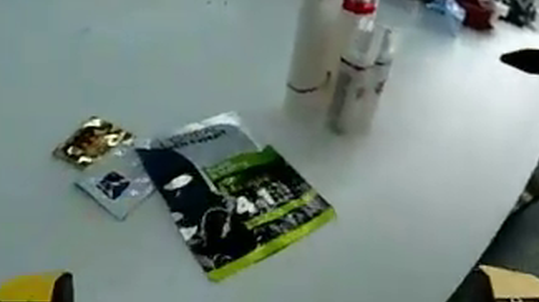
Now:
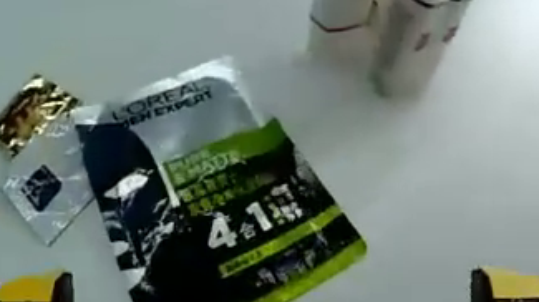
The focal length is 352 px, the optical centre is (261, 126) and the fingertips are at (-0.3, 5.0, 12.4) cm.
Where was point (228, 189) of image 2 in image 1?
[245, 182]
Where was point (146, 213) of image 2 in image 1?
[195, 196]
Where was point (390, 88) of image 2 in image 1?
[343, 128]
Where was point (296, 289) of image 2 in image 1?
[292, 236]
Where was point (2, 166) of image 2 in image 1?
[75, 173]
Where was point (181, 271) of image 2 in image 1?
[221, 228]
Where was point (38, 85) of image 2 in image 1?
[97, 124]
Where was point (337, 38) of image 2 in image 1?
[305, 97]
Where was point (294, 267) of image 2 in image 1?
[290, 223]
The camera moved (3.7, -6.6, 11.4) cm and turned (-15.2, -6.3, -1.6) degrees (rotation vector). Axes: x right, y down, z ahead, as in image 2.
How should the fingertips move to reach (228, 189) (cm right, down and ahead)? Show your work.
Match in image 1: (245, 182)
Lens distortion: small
With the camera's turn undone = (245, 182) rotated by (15.2, 6.3, 1.6) degrees = (284, 88)
Parallax in y = 88 - 189 = -101 px
Pixels from centre = 88 - 126 = -38 px
Depth = (focal length · move down - pixels from centre · move ahead) / parallax = (352 · (-6.6) - (-38) · 11.4) / (-101) = (-2323.2 - (-433.2)) / (-101) = -1890 / (-101) = 18.7 cm
Right of the camera = (x - centre x) · depth / focal length = (228 - 261) · 18.7 / 352 = -1.8 cm
Down from the camera = (y - centre y) · depth / focal length = (189 - 126) · 18.7 / 352 = 3.3 cm
From the fingertips = (right, down, depth) - fingertips = (-1.8, 3.3, 18.7) - (-0.3, 5.0, 12.4) = (-1.5, -1.7, 6.3) cm
Would the fingertips close on that exact spot? no
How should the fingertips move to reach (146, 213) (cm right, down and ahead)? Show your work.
Match in image 1: (195, 196)
Lens distortion: small
With the camera's turn undone = (195, 196) rotated by (15.2, 6.3, 1.6) degrees = (235, 100)
Parallax in y = 100 - 213 = -113 px
Pixels from centre = 100 - 126 = -26 px
Depth = (focal length · move down - pixels from centre · move ahead) / parallax = (352 · (-6.6) - (-26) · 11.4) / (-113) = (-2323.2 - (-296.4)) / (-113) = -2026.8 / (-113) = 17.9 cm
Right of the camera ≈ -6.2 cm
Down from the camera ≈ 4.7 cm
From the fingertips = (right, down, depth) - fingertips = (-6.2, 4.7, 17.9) - (-0.3, 5.0, 12.4) = (-5.9, -0.3, 5.5) cm
Would the fingertips close on that exact spot? no
